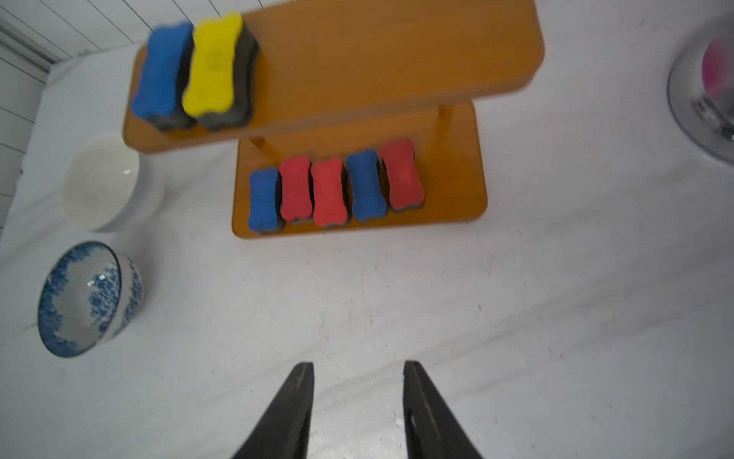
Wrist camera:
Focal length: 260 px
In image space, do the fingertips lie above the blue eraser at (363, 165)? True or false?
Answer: false
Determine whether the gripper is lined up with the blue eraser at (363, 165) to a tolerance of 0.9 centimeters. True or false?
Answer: false
